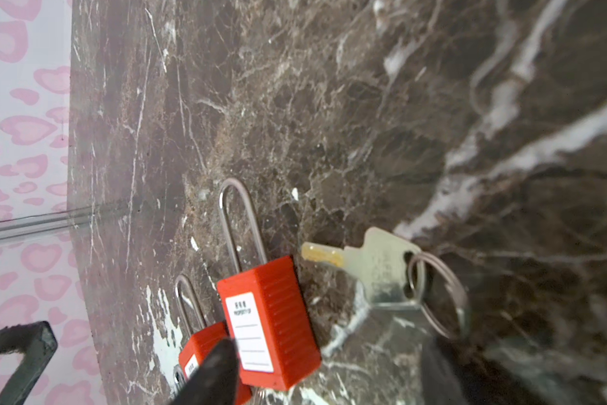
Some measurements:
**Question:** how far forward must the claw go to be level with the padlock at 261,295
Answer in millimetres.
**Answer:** 35mm.

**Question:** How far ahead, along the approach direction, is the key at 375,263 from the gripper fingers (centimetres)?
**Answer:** 2.5cm.

